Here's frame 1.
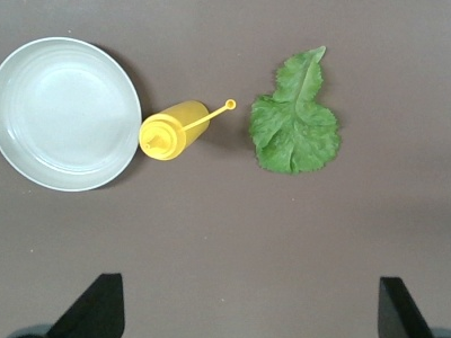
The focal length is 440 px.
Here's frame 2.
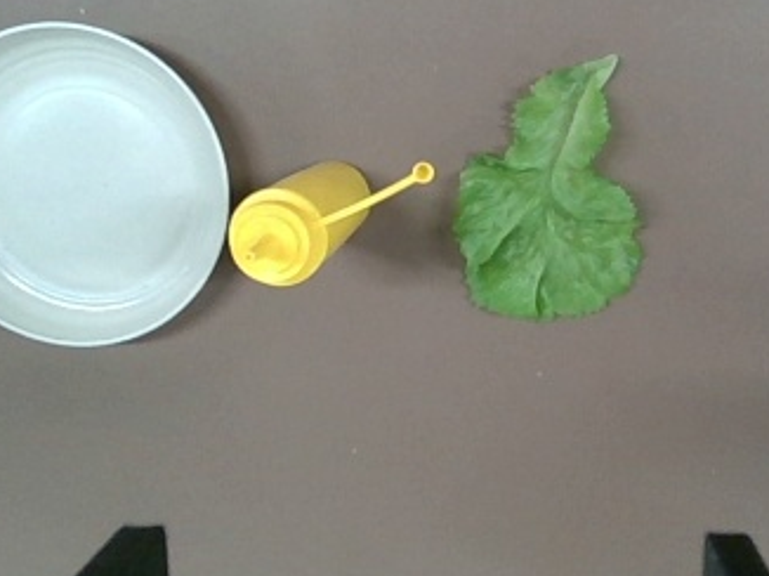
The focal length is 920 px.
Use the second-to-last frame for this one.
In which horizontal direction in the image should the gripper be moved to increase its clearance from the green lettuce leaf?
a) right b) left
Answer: b)
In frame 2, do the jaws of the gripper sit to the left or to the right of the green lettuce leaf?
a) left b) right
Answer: a)
